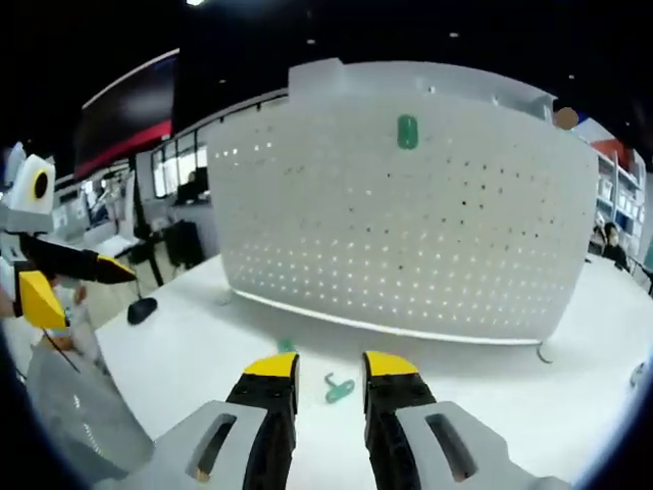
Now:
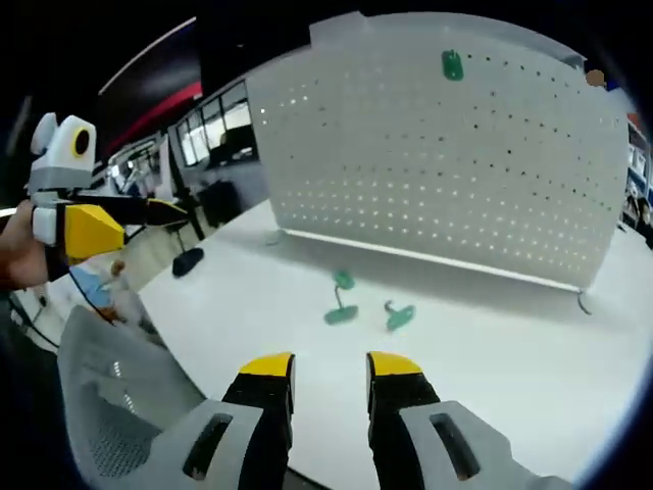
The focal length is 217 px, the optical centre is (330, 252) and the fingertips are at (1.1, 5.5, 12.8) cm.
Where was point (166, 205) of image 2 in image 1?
[115, 264]
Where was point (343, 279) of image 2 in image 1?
[285, 349]
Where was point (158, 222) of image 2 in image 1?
[107, 280]
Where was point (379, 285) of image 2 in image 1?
[320, 356]
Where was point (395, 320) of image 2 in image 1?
[335, 393]
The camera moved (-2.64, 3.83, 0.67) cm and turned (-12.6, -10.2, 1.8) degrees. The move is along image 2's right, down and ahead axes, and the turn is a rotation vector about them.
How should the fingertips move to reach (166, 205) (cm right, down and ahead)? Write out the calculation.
Same point in image 1: (115, 264)
Lens distortion: too large to triangulate
Depth by eye: about 16.2 cm
Right of the camera: about -15.9 cm
Down from the camera: about -4.5 cm
Offset = (right, down, depth) - fingertips = (-15.9, -4.5, 16.2) - (1.1, 5.5, 12.8) = (-17.0, -10.0, 3.4) cm
Is that point where the fingertips would close? no
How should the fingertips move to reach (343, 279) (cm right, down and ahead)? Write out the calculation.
Same point in image 1: (285, 349)
Lens distortion: too large to triangulate
Depth by eye: about 33.8 cm
Right of the camera = (x - centre x) * depth / focal length = (343 - 330) * 33.8 / 217 = 2.0 cm
Down from the camera = (y - centre y) * depth / focal length = (279 - 252) * 33.8 / 217 = 4.2 cm
Offset = (right, down, depth) - fingertips = (2.0, 4.2, 33.8) - (1.1, 5.5, 12.8) = (0.9, -1.3, 21.0) cm
Is that point where the fingertips would close? no
